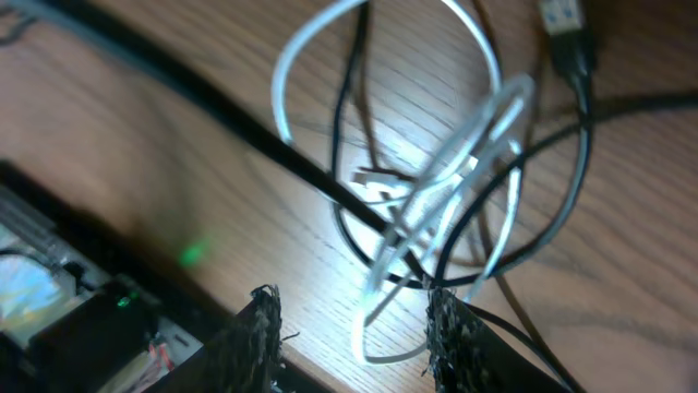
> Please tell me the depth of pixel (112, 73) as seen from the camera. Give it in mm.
238
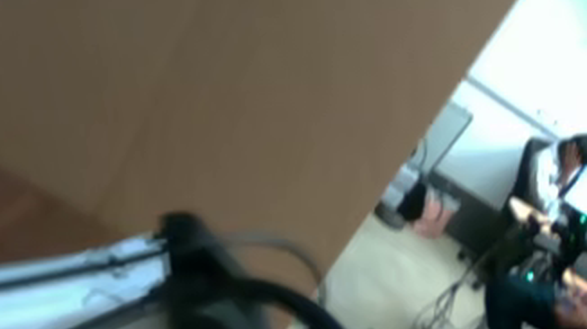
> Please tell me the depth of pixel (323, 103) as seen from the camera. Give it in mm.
950
